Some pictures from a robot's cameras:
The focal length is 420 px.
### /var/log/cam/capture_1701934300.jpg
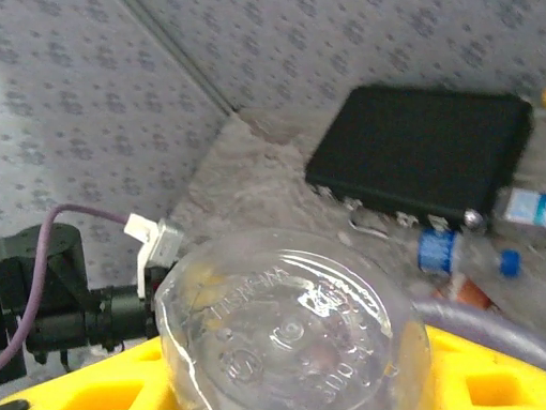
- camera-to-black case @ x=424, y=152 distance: 58.2cm
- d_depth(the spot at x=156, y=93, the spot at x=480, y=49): 34.7cm
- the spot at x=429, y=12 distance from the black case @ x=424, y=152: 19.2cm
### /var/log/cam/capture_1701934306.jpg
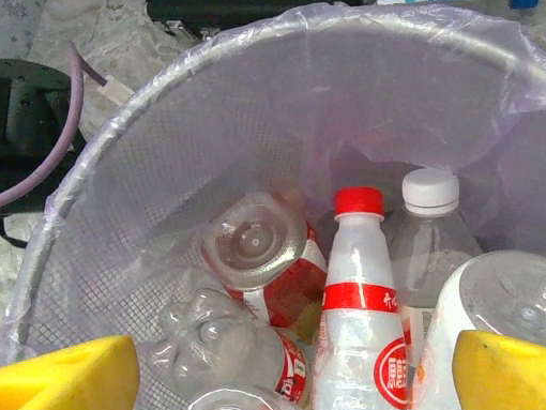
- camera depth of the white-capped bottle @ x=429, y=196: 21.2cm
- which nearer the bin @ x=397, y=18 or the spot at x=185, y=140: the bin @ x=397, y=18
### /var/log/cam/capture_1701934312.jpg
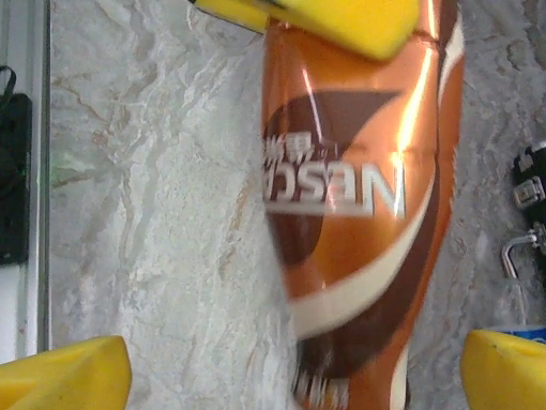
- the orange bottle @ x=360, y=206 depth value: 10.4cm
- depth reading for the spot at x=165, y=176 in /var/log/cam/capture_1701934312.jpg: 46.4cm
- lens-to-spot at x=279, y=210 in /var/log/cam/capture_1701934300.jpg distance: 76.6cm
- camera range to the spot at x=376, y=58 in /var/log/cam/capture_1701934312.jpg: 10.3cm
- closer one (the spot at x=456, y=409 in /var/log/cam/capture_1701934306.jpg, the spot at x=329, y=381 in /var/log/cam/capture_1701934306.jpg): the spot at x=456, y=409 in /var/log/cam/capture_1701934306.jpg
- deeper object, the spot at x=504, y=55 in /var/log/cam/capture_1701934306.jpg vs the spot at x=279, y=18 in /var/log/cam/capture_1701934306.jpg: the spot at x=279, y=18 in /var/log/cam/capture_1701934306.jpg
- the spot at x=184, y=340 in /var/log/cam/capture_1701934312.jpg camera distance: 40.7cm
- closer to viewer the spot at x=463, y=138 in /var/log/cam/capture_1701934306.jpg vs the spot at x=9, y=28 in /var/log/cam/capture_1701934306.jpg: the spot at x=463, y=138 in /var/log/cam/capture_1701934306.jpg
